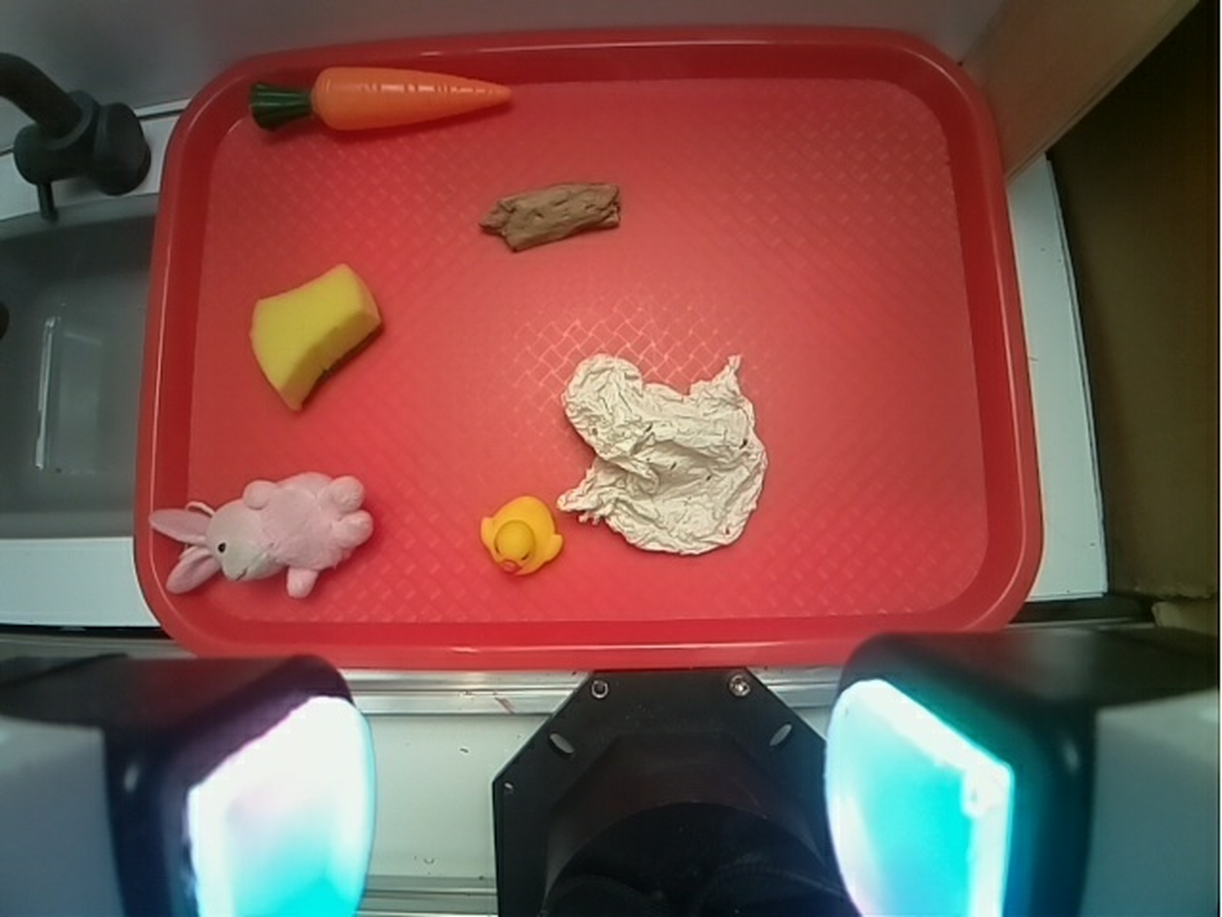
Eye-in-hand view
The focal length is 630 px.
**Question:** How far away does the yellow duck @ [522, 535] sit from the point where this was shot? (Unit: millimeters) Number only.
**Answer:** 270

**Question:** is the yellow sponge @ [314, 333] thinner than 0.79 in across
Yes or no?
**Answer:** no

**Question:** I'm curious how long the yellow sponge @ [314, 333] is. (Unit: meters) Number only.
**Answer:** 0.059

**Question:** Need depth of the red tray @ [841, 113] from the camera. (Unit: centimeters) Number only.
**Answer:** 30.1

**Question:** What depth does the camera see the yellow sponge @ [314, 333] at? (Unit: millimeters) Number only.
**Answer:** 270

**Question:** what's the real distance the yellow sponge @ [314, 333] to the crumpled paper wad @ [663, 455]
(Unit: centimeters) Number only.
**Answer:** 16.0

